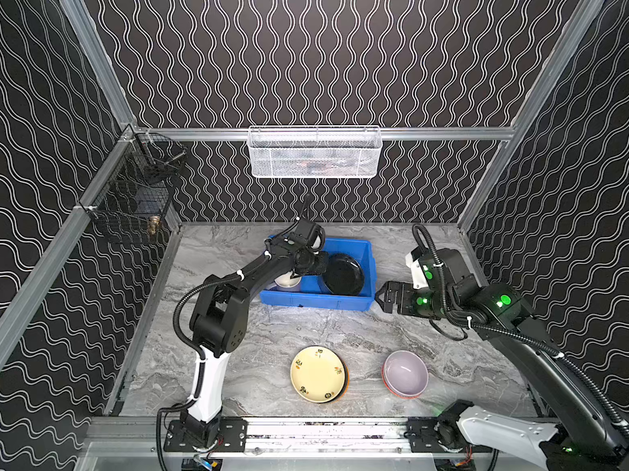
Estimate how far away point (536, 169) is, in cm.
88.3
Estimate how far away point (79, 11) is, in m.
0.701
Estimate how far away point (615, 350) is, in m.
0.631
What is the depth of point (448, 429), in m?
0.663
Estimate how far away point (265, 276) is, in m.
0.620
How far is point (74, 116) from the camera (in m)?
0.721
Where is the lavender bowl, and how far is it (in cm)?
(405, 373), 83.1 cm
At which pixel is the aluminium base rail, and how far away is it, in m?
(240, 437), 0.751 m
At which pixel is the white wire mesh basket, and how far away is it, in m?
(351, 156), 0.963 m
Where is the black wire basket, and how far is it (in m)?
(131, 205), 0.952 m
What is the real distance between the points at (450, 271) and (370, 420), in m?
0.511
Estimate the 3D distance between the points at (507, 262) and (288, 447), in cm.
87.1
